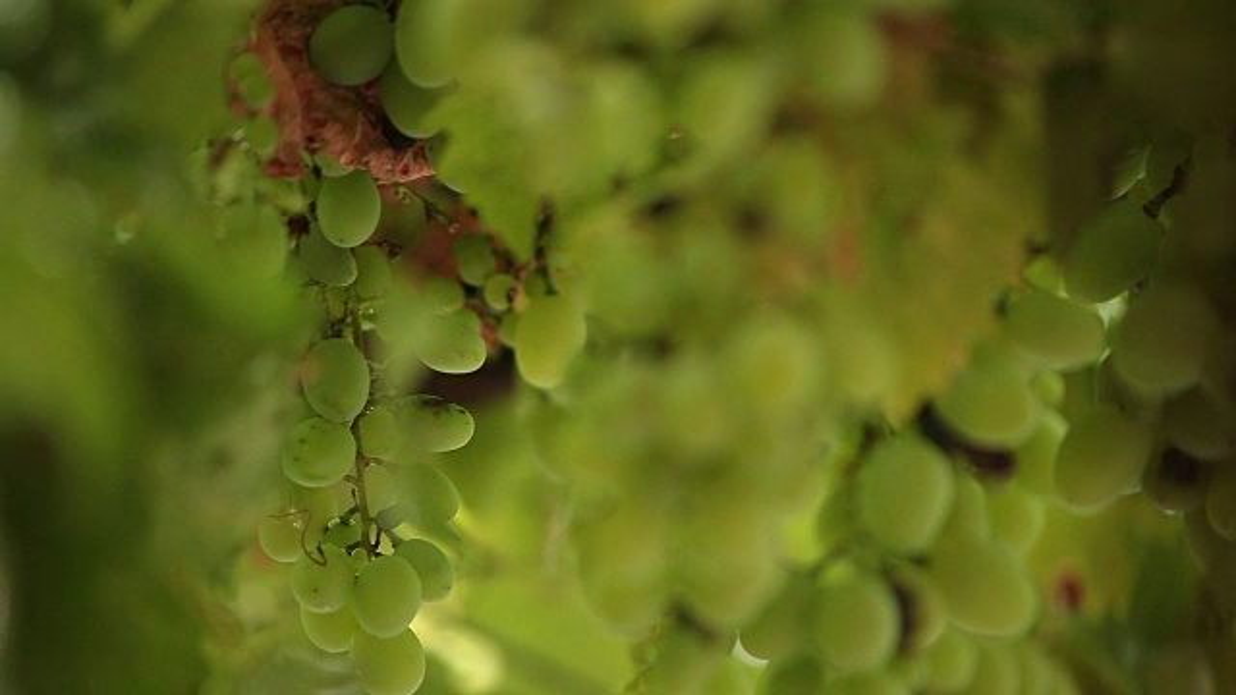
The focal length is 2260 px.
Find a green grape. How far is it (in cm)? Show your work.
Location: (893, 497)
Endpoints: (902, 551), (906, 437)
Size in pixels = sqrt((906 - 902)^2 + (551 - 437)^2) = 114 px
Actual size: about 1.8 cm
Depth = focal length * actual size / size in pixels = 2260 * 1.8 / 114 = 35.7 cm
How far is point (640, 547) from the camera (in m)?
0.326
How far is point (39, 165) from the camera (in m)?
0.434
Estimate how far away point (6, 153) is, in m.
0.429
